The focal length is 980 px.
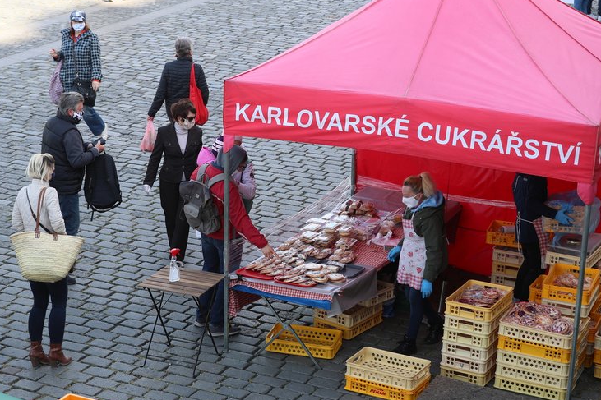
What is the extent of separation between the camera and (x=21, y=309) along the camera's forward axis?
883 centimetres

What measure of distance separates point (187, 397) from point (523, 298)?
3.26 metres

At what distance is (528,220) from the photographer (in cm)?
856

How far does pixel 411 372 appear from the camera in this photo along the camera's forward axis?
7.66 metres

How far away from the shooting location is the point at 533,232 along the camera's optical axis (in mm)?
8601

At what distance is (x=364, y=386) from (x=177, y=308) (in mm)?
2162

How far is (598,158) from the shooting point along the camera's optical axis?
6893mm

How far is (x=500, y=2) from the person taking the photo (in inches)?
327

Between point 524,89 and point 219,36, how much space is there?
459 inches

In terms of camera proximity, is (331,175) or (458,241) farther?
(331,175)

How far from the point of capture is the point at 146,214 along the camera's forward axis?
11.0m

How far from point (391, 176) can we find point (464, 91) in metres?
3.00

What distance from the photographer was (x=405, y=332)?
8659mm

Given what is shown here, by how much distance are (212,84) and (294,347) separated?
801 centimetres

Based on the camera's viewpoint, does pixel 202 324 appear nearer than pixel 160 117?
Yes

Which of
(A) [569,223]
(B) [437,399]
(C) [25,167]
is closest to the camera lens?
(B) [437,399]

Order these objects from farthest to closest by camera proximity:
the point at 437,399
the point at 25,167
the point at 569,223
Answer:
the point at 25,167
the point at 569,223
the point at 437,399

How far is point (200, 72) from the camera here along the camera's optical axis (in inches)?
424

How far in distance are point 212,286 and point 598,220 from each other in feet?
13.0

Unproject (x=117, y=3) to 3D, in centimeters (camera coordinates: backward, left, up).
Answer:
(-2093, 395, 425)

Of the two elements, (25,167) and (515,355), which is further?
(25,167)

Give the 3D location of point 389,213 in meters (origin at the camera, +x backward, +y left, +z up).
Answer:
(-9.75, -0.88, -0.13)

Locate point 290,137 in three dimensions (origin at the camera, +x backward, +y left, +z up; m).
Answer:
(-7.73, 0.08, 0.50)
